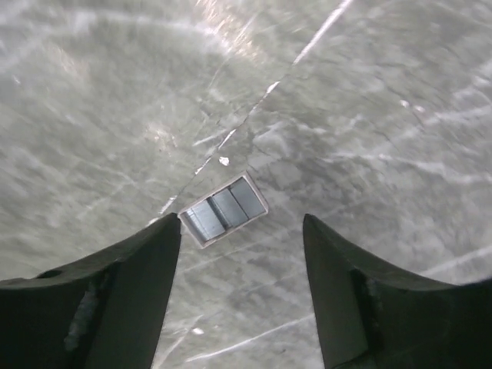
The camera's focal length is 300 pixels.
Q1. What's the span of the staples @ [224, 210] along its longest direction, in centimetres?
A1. 5.6

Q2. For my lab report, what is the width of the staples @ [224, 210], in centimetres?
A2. 3.2

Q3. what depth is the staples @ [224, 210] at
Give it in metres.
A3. 0.206

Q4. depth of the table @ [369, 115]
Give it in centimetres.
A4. 19.4

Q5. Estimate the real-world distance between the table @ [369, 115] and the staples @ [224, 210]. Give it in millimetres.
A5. 114

